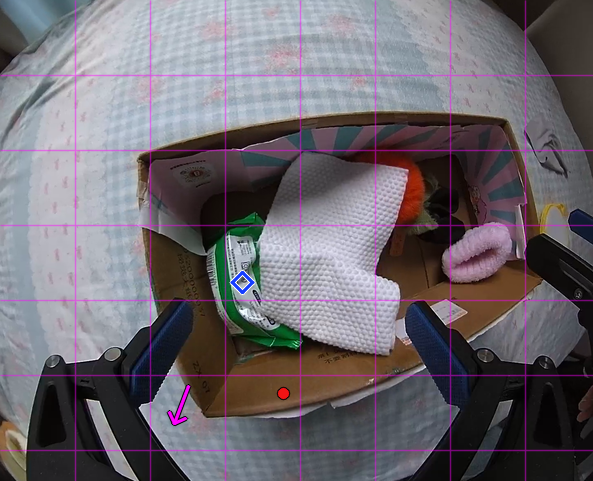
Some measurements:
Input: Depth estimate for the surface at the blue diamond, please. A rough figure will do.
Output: 172 mm
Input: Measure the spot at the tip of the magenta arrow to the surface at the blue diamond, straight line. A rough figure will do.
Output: 206 mm
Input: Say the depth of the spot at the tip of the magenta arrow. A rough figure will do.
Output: 204 mm
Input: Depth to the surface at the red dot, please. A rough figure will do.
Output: 139 mm
